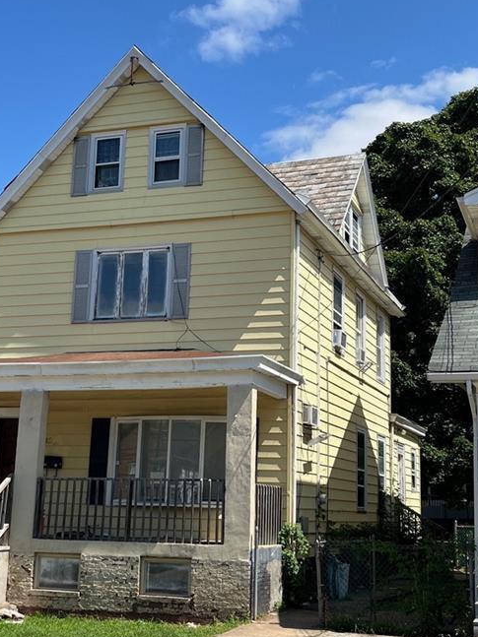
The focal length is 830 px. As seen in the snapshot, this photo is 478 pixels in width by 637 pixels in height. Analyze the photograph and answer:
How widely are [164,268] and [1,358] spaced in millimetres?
3805

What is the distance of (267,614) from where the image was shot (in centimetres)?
1265

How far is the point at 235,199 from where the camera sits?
15.5 metres

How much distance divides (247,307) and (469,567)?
19.8 feet

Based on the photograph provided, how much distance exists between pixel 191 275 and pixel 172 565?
5.41 metres

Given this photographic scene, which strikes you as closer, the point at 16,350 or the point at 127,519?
the point at 127,519

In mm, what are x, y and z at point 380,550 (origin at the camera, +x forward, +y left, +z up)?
(11772, -1999, -3275)

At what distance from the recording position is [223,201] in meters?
15.6

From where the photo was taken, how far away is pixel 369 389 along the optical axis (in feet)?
67.3

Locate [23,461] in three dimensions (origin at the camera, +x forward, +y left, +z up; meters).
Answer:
(13.79, 3.57, -2.36)

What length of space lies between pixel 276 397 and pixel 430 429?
1464cm

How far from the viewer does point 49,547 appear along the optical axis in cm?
1331

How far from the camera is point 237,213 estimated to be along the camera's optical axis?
15451 mm

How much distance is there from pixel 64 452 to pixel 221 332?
3838 mm

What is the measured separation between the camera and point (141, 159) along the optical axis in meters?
16.5

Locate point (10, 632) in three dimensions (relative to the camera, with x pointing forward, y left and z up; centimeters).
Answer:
(1126, 307, -423)

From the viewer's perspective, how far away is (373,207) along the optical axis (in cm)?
2042

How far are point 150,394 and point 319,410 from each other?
329 centimetres

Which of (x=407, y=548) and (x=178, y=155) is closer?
(x=407, y=548)

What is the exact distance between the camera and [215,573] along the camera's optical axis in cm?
1235
